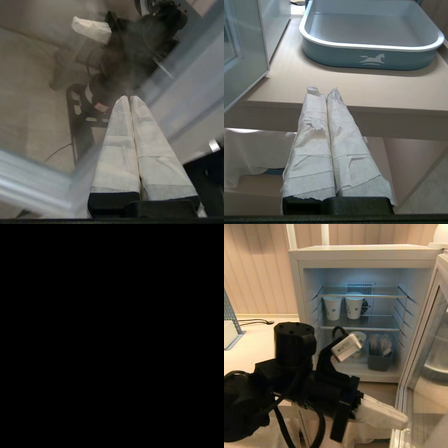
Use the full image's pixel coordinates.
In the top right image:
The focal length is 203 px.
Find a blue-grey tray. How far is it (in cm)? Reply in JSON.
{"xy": [372, 37], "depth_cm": 59.5}
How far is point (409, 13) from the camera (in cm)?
66.5
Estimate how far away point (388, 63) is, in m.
0.466
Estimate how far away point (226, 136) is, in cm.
69.4
